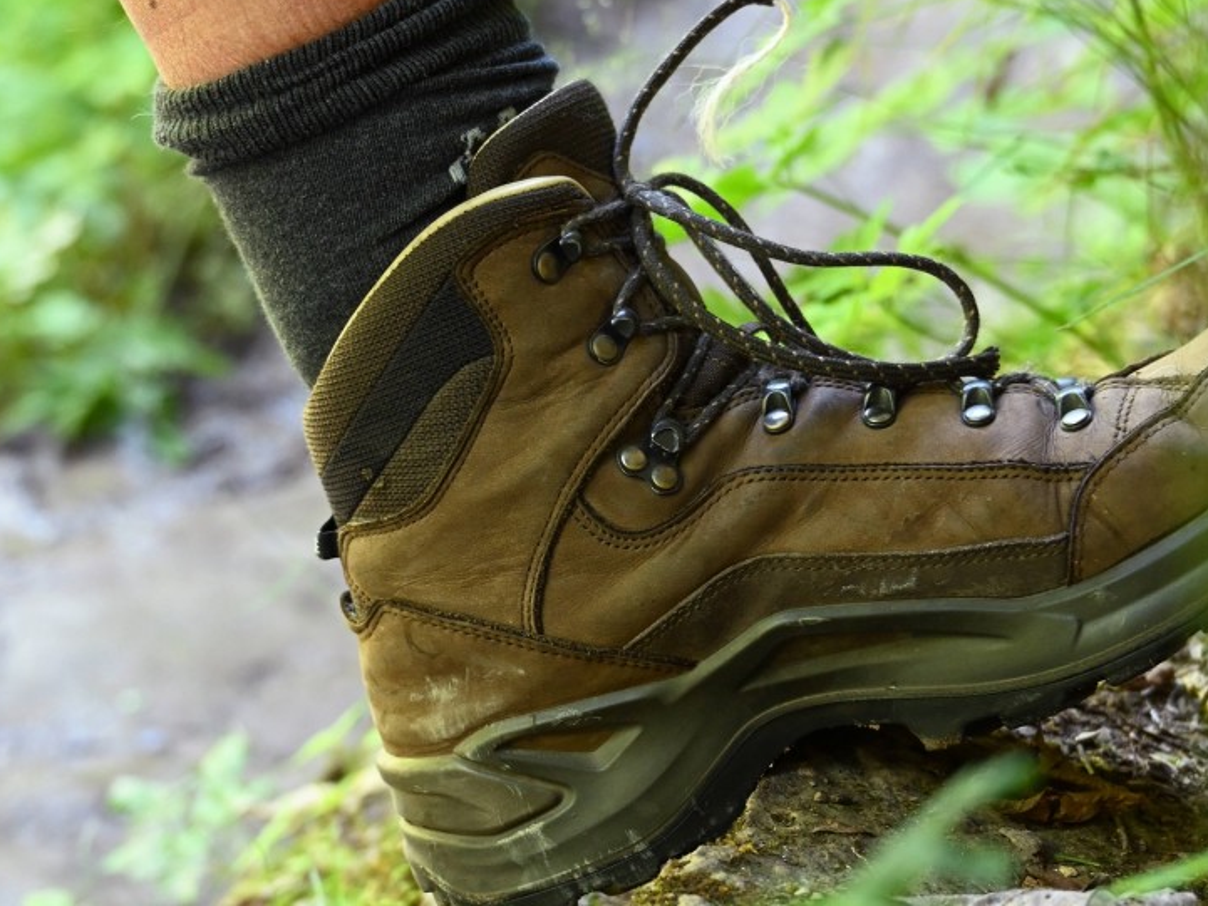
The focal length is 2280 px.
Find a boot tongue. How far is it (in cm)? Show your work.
Position in the image: (548, 136)
Edge pixels: (469, 171), (610, 116)
Size in the image = sqrt((610 - 469)^2 + (171 - 116)^2) = 151 px
Physical size: about 4.2 cm
Depth = focal length * physical size / size in the image = 2280 * 4.2 / 151 = 63.4 cm
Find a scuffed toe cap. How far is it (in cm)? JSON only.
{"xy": [1188, 431], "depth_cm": 61.0}
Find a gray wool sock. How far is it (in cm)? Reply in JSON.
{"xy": [357, 141], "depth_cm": 63.6}
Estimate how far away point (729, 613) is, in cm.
64.0
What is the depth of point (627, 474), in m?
0.64
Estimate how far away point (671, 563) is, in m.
0.64
